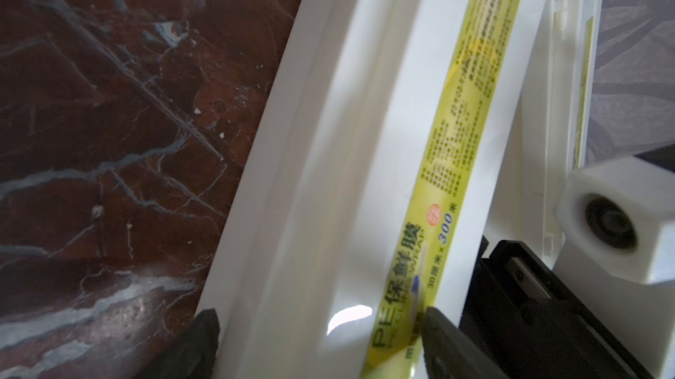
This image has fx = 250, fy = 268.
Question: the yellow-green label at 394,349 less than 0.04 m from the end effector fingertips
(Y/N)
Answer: Y.

